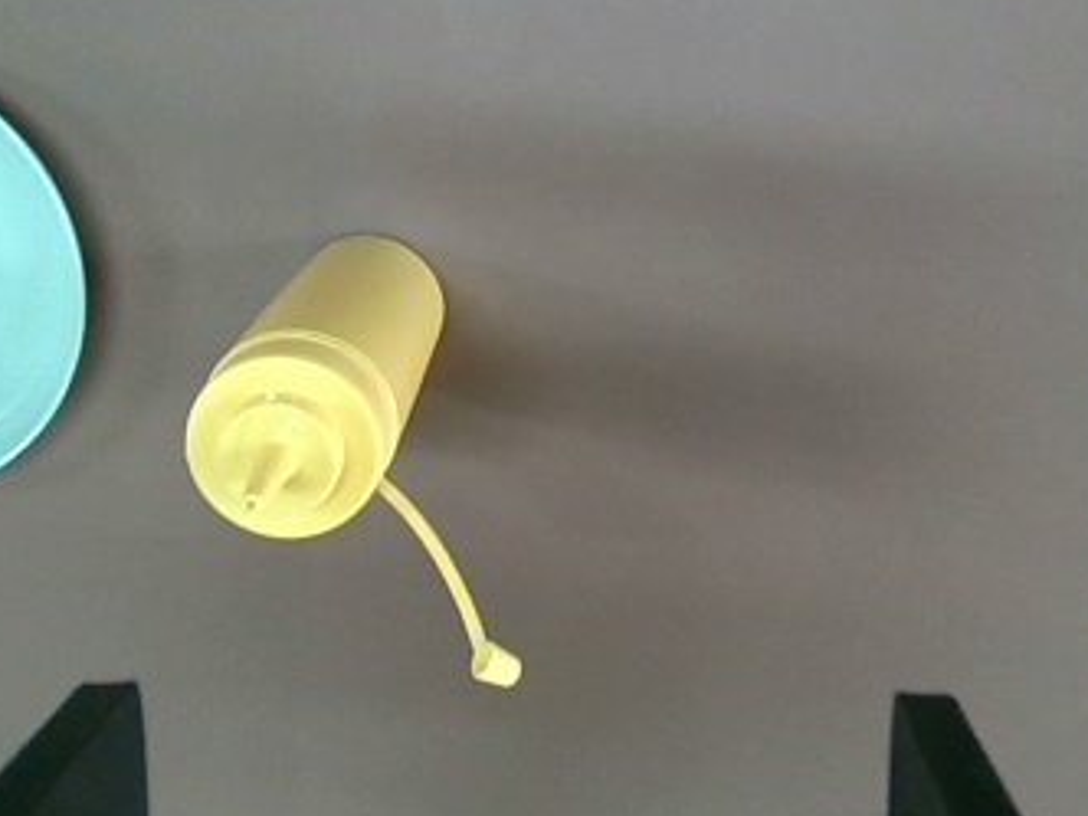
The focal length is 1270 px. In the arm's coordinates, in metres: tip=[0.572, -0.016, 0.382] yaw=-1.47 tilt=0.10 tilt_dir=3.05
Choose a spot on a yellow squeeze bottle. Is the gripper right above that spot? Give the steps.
Yellow squeeze bottle: at (296, 424)
Going straight down, the gripper lands at: (596, 206)
Error right in the image ~ -0.088 m
Error up in the image ~ -0.037 m
Image right, in the arm's axes = (cos(yaw), sin(yaw)) = (cos(-1.47), sin(-1.47)) = (0.101, -0.995)
Image up, in the arm's axes = (-sin(yaw), cos(yaw)) = (0.995, 0.101)
Move = error right * image right + error up * image up = -0.088 * (0.101, -0.995) + (-0.037) * (0.995, 0.101) = (-0.046, 0.084) m
Goal = tip + move = (0.572, -0.016) + (-0.046, 0.084) = (0.526, 0.068) m
Distance to move = sqrt((-0.046)**2 + 0.084**2) = 0.096 m
Lined up (within 0.02 m)? 0.096 >= 0.02, so no
